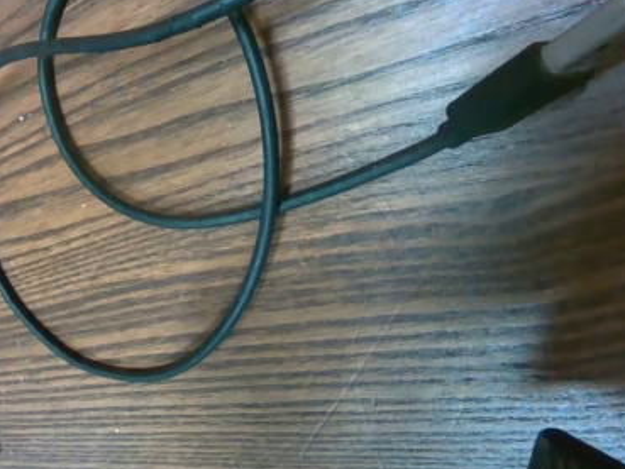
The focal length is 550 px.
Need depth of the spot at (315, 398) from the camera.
13.6 centimeters
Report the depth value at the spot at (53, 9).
13.5 centimeters
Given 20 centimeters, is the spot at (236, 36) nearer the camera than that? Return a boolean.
true
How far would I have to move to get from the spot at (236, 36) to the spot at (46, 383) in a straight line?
13.0 centimeters
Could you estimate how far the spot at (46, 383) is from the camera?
17.5 centimeters
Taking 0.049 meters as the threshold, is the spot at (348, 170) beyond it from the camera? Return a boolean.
true
